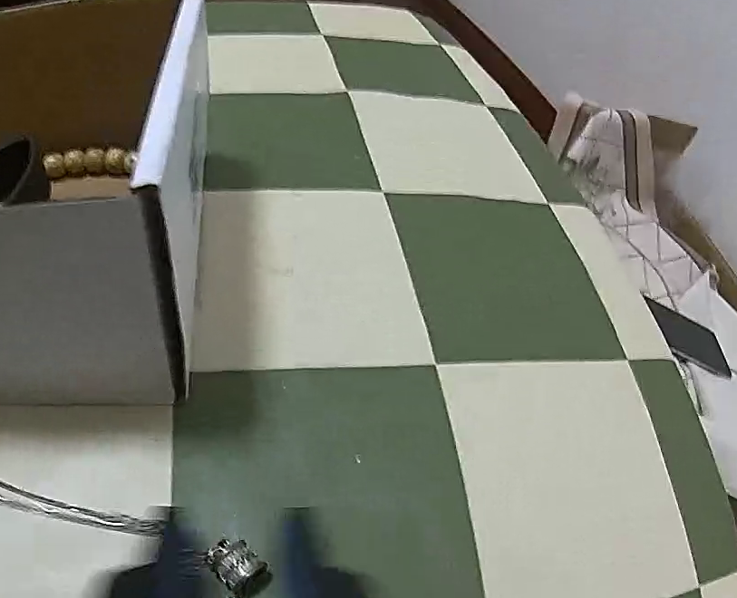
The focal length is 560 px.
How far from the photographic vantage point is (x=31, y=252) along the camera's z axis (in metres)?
0.091

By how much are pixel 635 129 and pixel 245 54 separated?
0.553 meters

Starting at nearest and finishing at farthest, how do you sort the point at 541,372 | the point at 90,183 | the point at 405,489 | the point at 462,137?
1. the point at 405,489
2. the point at 541,372
3. the point at 90,183
4. the point at 462,137

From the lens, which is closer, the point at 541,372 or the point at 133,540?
the point at 133,540

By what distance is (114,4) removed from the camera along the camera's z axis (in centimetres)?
15.8

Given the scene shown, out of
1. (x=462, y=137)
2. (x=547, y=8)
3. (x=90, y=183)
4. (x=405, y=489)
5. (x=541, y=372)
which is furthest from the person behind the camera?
(x=547, y=8)

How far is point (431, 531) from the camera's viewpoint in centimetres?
12.9

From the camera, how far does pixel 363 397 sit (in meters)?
0.150

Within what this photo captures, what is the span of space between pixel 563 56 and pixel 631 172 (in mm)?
531

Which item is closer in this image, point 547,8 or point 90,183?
point 90,183

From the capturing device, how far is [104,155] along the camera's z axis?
19.0 centimetres

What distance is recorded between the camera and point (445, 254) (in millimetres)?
195

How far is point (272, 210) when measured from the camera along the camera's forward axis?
0.194m

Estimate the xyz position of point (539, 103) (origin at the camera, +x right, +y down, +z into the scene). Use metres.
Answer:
(0.405, -0.445, 1.183)

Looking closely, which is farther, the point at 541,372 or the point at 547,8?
the point at 547,8

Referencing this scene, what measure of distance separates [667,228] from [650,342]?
2.102 feet

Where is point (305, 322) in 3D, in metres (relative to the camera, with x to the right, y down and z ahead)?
(-0.018, 0.007, 0.164)

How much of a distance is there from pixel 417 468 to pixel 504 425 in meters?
0.031

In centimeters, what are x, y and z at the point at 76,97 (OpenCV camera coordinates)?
(-10.2, -7.9, 17.8)

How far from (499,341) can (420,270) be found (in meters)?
0.035

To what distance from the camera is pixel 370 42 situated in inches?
12.45

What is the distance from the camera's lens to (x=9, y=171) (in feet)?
0.532

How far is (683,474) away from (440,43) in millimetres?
285
